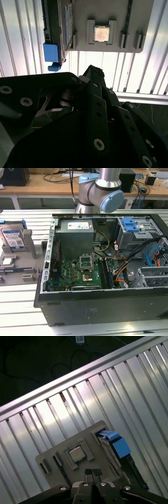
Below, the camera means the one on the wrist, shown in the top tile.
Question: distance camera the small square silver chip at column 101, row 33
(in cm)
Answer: About 31.7 cm

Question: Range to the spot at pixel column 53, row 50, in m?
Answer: About 0.199 m

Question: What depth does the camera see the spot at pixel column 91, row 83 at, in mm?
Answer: About 123 mm

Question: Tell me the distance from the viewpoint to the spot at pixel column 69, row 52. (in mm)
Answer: About 366 mm

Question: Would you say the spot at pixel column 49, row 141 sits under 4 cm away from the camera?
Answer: No

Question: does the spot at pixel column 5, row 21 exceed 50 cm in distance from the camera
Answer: No

